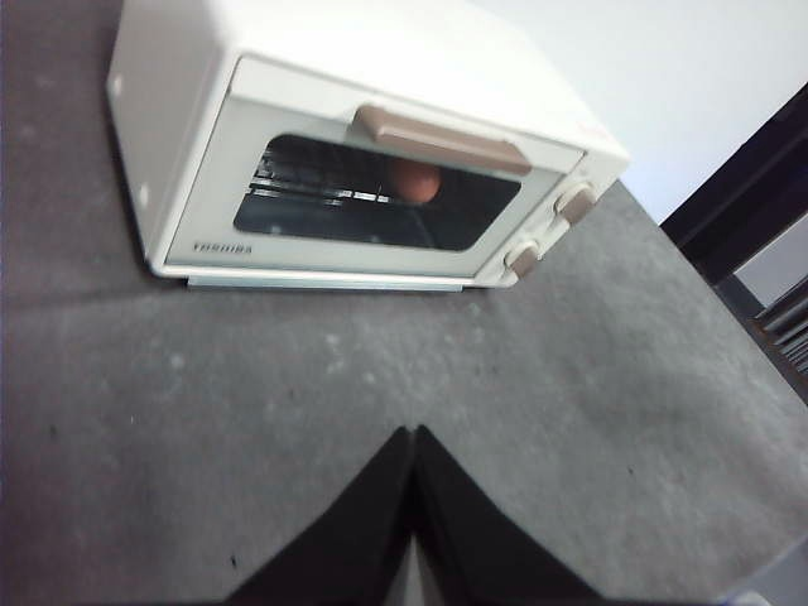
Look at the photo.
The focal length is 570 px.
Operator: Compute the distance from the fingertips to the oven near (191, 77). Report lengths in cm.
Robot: 27.8
